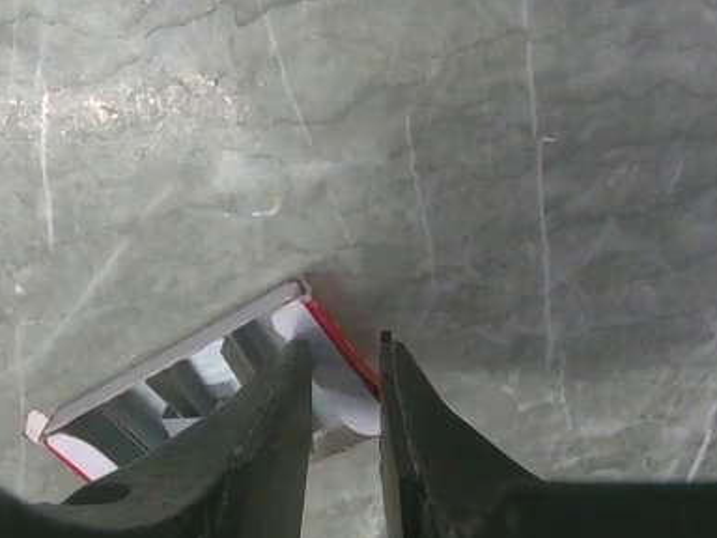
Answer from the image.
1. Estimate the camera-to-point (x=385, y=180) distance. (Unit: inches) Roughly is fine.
5 inches
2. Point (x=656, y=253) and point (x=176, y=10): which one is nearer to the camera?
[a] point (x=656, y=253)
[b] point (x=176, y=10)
b
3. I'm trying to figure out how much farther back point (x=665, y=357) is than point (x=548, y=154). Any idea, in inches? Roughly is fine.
1 inch
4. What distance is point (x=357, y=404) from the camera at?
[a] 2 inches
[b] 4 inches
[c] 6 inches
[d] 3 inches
c
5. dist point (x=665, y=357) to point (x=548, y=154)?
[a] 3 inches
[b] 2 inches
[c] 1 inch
b
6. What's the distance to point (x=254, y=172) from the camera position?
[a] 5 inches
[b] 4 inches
a
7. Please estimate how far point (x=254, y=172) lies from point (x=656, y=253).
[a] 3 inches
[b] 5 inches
a
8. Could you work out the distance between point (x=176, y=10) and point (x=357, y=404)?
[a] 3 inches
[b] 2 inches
a
